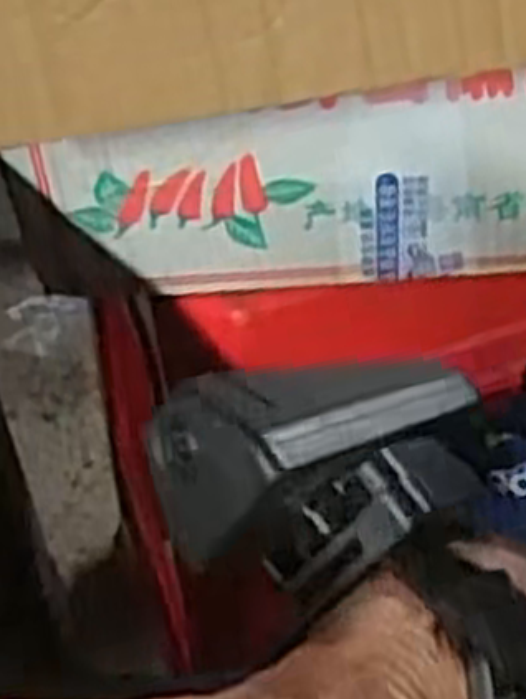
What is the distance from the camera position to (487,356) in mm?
638

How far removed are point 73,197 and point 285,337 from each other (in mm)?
115

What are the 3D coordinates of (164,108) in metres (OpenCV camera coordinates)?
(-0.035, -0.086, 0.468)

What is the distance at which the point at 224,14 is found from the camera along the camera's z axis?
17.59 inches

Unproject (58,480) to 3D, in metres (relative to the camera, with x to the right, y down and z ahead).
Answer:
(-0.186, 0.118, 1.245)

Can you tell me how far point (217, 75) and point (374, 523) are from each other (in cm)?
25.1

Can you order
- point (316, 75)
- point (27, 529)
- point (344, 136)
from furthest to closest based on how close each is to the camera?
point (27, 529) > point (344, 136) > point (316, 75)

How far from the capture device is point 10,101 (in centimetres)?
45.7

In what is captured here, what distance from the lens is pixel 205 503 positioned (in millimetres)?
247

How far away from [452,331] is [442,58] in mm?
197

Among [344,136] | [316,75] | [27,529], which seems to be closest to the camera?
[316,75]

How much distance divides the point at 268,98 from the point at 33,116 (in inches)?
3.21

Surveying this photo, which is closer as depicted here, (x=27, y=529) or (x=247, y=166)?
(x=247, y=166)

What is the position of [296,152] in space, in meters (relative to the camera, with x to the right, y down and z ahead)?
(0.014, -0.079, 0.525)

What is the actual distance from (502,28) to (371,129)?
0.09 metres

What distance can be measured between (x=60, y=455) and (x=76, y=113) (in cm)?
83.1

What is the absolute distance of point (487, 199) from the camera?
0.54 meters

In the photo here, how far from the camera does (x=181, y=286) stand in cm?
58.0

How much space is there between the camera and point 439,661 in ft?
0.75

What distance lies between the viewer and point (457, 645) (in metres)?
0.23

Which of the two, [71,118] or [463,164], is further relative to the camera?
[463,164]

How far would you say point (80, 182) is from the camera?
1.771 feet
